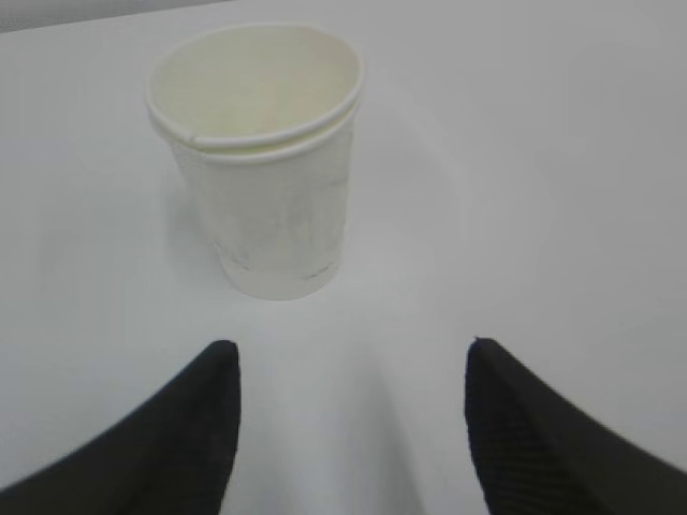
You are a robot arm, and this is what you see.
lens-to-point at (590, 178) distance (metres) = 0.272
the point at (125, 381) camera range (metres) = 0.197
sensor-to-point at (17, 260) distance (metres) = 0.239
